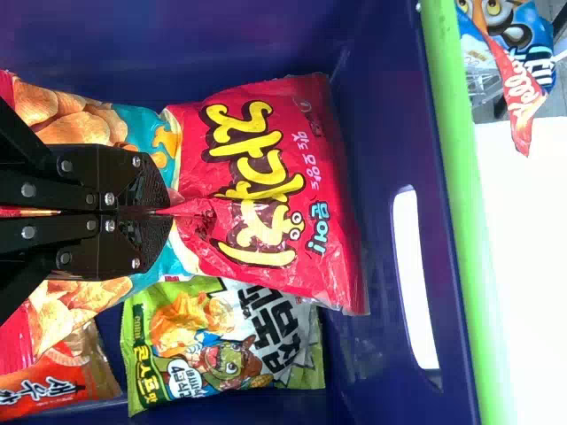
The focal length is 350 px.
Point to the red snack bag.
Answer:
[257, 177]

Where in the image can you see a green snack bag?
(204, 355)

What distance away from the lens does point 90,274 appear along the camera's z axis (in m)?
0.12
